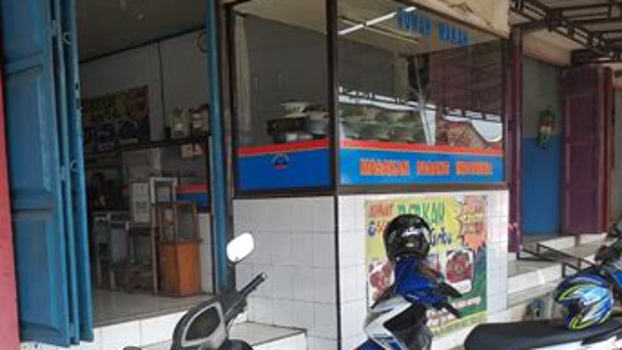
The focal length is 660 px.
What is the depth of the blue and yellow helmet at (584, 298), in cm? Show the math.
Edge pixels: (554, 300), (614, 300)
Real span ≈ 28.0 cm
Span in pixels = 614 - 554 = 60 px
Distance = focal length · real span / span in pixels = 660 · 28.0 / 60 = 308.0 cm
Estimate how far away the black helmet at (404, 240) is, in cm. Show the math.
Edge pixels: (382, 237), (431, 237)
Real span ≈ 26.1 cm
Span in pixels = 431 - 382 = 49 px
Distance = focal length · real span / span in pixels = 660 · 26.1 / 49 = 351.6 cm
